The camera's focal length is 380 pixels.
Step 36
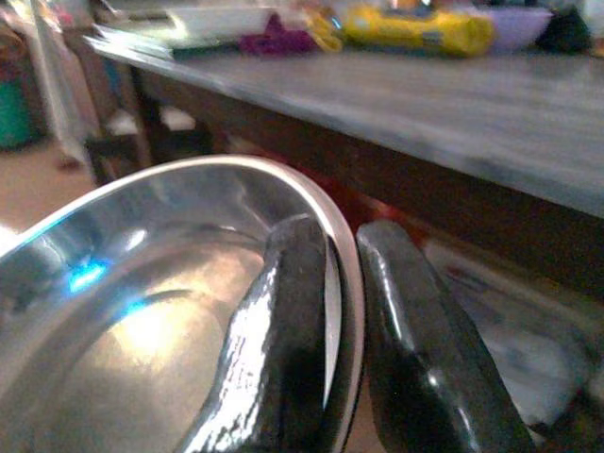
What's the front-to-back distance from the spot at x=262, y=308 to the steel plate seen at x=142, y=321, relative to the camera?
around 10.3 centimeters

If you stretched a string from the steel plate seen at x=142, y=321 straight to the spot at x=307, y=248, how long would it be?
around 12.0 centimeters

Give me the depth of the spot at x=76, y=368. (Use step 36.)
around 15.8 centimeters

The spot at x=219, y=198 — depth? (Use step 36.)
around 16.8 centimeters

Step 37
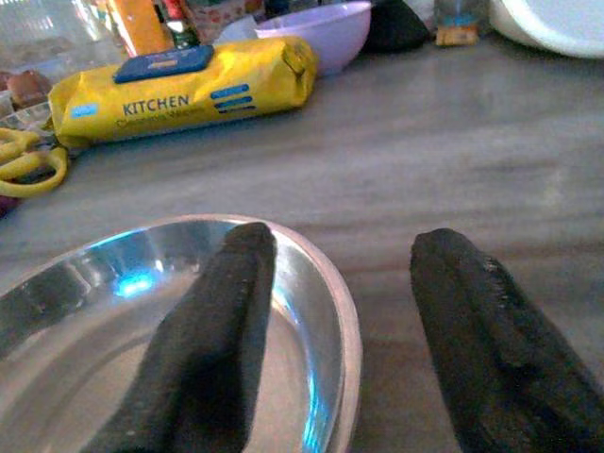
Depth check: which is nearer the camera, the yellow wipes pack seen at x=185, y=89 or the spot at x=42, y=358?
the spot at x=42, y=358

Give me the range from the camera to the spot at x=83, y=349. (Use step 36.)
around 16.4 centimeters

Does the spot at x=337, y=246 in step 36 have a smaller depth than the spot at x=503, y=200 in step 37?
yes

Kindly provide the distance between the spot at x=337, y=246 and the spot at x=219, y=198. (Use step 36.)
around 8.6 centimeters

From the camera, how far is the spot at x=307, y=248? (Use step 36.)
around 7.7 centimeters

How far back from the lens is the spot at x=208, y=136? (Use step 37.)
around 34.7 centimeters

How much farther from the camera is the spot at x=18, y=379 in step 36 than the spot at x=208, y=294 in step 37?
8.4 centimeters

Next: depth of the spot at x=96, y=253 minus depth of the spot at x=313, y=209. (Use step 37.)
around -3.4 centimeters

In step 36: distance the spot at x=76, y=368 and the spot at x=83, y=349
around 0.8 centimeters

